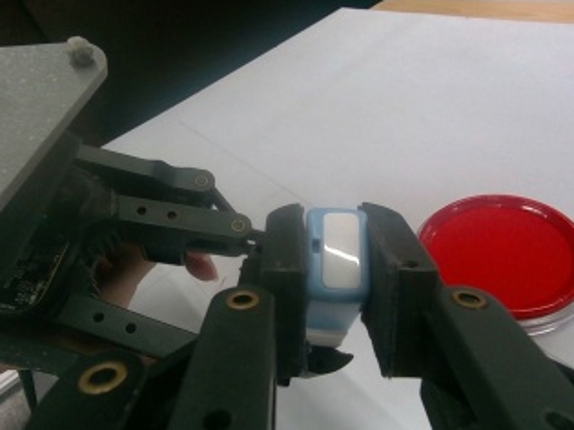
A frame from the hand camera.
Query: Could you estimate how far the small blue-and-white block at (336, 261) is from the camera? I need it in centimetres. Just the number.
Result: 8.8
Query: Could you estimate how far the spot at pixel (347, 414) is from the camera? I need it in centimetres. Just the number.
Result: 17.0
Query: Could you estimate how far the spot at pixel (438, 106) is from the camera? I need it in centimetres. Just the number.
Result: 31.4
